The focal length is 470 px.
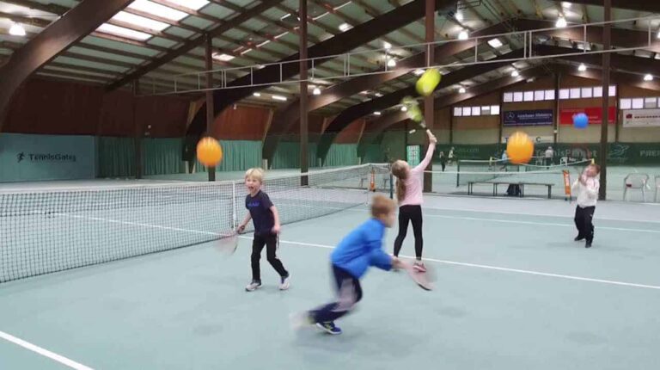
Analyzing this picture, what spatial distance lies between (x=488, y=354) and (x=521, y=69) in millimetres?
36431

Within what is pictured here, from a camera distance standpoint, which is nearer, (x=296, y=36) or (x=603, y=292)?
(x=603, y=292)

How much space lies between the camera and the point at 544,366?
11.9ft

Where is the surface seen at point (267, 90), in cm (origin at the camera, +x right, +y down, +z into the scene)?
(-399, -603, 2994)

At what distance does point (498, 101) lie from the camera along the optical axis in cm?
3984

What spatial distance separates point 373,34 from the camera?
2050 cm

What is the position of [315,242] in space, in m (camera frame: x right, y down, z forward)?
(-0.26, 1.05, 8.57)

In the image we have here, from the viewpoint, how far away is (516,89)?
39.0 m

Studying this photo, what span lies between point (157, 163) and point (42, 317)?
82.1ft

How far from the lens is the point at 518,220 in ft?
36.1

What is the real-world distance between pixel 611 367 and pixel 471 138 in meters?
39.8

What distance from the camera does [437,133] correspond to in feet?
142

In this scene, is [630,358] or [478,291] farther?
[478,291]

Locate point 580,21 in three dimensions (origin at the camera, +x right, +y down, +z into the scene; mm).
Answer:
(12225, -7948, 22812)

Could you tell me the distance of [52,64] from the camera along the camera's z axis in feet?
68.4

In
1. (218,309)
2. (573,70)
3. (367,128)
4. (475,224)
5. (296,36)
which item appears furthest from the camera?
(367,128)

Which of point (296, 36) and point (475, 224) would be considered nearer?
point (475, 224)

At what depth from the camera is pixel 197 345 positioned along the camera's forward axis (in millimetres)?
4051

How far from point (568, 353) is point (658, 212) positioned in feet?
35.2

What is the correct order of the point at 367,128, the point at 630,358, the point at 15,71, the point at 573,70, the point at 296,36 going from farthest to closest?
the point at 367,128 > the point at 573,70 > the point at 296,36 > the point at 15,71 > the point at 630,358

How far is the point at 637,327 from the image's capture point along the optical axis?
14.4ft

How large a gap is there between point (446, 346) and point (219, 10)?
17408 millimetres

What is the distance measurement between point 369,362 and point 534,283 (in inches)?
123
